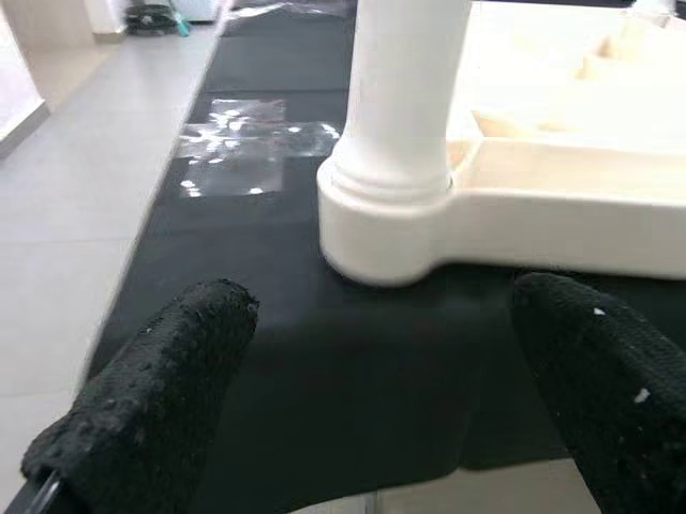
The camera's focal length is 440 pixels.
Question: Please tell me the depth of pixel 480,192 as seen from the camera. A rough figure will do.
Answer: The depth is 7 in.

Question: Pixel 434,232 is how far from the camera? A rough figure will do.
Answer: Estimated at 7 in.

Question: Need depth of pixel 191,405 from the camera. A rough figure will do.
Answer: 3 in, roughly.

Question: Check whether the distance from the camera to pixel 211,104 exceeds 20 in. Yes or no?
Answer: no

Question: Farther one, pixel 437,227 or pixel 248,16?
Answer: Probably pixel 248,16.

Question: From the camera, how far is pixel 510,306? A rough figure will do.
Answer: Roughly 4 in from the viewpoint.

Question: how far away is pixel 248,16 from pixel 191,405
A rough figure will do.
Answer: It's about 26 in.

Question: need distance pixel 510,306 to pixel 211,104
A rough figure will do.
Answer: Roughly 13 in in a straight line.

